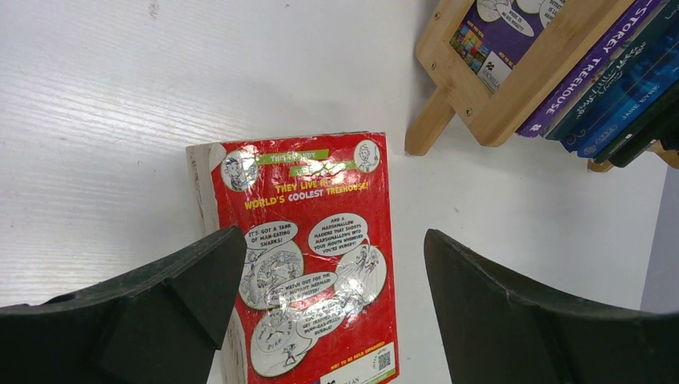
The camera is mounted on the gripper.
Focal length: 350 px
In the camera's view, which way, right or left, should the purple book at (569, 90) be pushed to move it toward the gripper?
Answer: left
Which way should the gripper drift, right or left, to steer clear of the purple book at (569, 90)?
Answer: left
